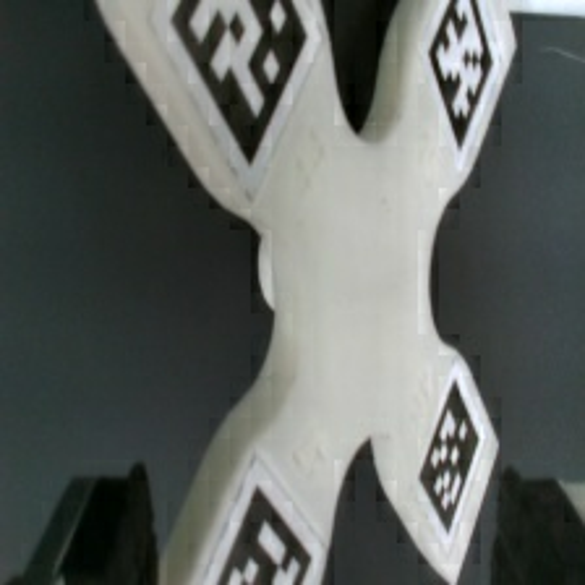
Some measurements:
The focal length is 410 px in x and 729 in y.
I'm wondering how far pixel (426, 69) is from pixel (194, 63). Measure in inches. Leave out the unit.
2.4
Range to pixel (526, 254) in inches? Leave out the unit.
5.4
Say the depth of pixel (48, 406). Measure in inches. Leave out the unit.
5.2
Range to pixel (426, 69) in inches? Leave out the unit.
4.1
please estimate depth for pixel (194, 63)
Measure in inches. Leave out the unit.
2.8
What is the distance between pixel (526, 254) and pixel (489, 474), measured point to point in inches? Leave out the unit.
1.7
How far away from the viewer does pixel (56, 340) sit in inches? Leave out the unit.
5.1
Tell me the distance from the viewpoint to pixel (489, 474). Measure in inches. Leave out the unit.
5.7
